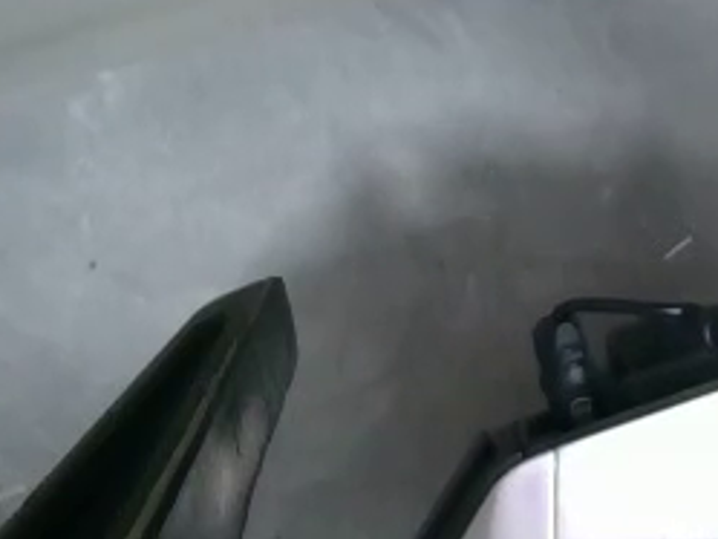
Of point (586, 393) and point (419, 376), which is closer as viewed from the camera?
point (586, 393)

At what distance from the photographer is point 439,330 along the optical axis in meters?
0.642

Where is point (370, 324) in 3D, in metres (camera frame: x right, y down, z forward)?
(0.011, 0.037, 0.644)

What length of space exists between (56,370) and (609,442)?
0.398 m

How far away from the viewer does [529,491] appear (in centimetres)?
40.2

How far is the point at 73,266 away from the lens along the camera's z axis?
653 mm

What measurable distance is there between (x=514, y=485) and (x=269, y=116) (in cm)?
32.4

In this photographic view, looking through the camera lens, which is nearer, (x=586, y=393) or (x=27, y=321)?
(x=586, y=393)

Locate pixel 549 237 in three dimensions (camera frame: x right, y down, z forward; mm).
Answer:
(130, -22, 631)

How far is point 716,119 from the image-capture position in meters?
0.617

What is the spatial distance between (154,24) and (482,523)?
0.287 m

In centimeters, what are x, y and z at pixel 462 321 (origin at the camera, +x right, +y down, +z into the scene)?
(7.2, 3.5, 64.0)

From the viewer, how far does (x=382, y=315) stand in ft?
2.110

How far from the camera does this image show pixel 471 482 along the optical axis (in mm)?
428

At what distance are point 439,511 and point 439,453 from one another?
20.7 cm

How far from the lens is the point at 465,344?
64.1 cm

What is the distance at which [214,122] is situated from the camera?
0.638 m

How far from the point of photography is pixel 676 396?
39.7 centimetres

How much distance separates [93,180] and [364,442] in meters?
0.238

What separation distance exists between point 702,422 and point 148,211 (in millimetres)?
390

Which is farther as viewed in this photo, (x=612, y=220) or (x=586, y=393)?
(x=612, y=220)
